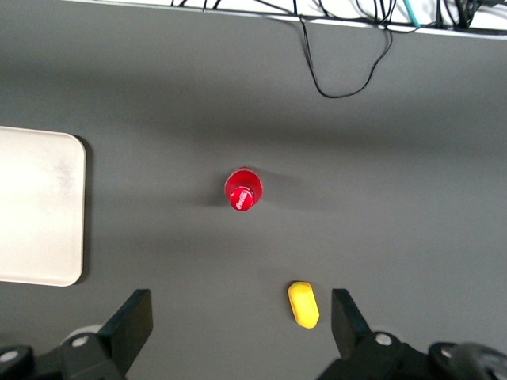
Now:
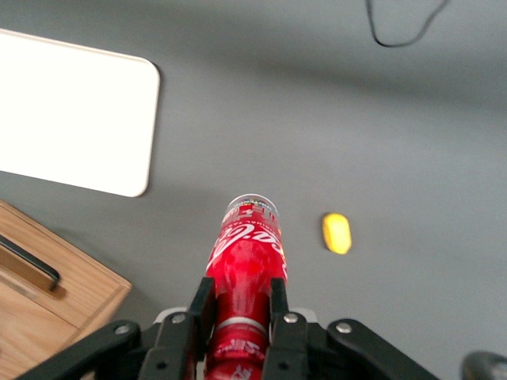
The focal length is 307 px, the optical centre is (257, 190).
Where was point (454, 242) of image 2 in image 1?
[434, 298]
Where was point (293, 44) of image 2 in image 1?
[231, 103]
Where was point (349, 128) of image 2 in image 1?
[304, 187]
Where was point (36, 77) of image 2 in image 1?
out of view
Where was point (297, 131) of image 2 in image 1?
hidden
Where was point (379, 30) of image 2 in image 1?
[323, 82]
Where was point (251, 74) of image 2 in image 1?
[188, 138]
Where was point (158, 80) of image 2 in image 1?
[83, 154]
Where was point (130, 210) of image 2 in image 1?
[65, 301]
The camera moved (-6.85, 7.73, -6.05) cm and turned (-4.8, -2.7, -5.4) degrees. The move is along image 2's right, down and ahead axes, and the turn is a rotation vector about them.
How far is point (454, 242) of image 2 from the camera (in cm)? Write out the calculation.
Match in image 1: (434, 298)
Lens distortion: small
With the camera's turn undone = (434, 298) rotated by (4.8, 2.7, 5.4) degrees = (439, 289)
Shift in y = 289 - 242 = 47 px
Pixels from centre = 289 - 190 = 99 px
Depth = (focal length · move down - pixels from centre · move ahead) / shift = (307 · 7.73 - 99 · (-6.05)) / 47 = (2373.11 - (-598.95)) / 47 = 2972.06 / 47 = 63.2 cm
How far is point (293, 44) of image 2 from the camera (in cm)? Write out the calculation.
Match in image 1: (231, 103)
Lens distortion: small
With the camera's turn undone = (231, 103) rotated by (4.8, 2.7, 5.4) degrees = (255, 73)
Shift in x = 255 - 293 = -38 px
Pixels from centre = 255 - 257 = -2 px
Depth = (focal length · move right - pixels from centre · move ahead) / shift = (307 · (-6.85) - (-2) · (-6.05)) / (-38) = (-2102.95 - 12.1) / (-38) = -2115.05 / (-38) = 55.7 cm
